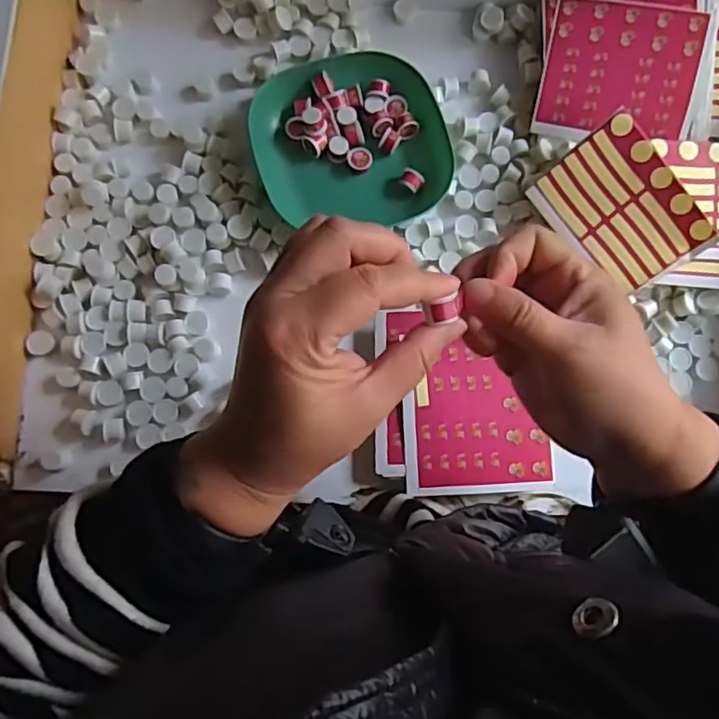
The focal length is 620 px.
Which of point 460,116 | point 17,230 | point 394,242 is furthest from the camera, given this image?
point 460,116

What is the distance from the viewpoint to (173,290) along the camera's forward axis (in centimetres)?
44.9

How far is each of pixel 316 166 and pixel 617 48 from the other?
0.782 feet

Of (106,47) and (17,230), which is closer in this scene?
(17,230)

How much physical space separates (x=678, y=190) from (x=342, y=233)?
11.51 inches

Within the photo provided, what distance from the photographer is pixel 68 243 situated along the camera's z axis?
17.95 inches

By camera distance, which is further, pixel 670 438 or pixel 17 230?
pixel 17 230

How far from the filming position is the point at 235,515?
10.54 inches

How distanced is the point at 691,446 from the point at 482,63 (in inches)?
14.15

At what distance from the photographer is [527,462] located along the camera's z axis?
0.42 meters

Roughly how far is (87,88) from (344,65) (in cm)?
19.2

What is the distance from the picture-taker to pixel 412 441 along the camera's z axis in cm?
42.5

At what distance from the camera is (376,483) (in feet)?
1.42

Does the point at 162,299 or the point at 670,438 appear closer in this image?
the point at 670,438

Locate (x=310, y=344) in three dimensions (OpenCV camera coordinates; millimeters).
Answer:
(-18, -6, 232)

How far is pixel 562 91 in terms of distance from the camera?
1.483 feet

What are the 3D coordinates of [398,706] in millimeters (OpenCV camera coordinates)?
(11, 94, 169)

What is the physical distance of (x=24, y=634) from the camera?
260 millimetres

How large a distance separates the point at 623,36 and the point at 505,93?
0.301 feet

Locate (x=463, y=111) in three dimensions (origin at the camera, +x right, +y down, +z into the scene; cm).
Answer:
(8.2, -19.4, 47.6)

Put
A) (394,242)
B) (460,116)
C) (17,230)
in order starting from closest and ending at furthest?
(394,242), (17,230), (460,116)

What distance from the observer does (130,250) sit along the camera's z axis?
0.45 m

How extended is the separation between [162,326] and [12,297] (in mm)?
97
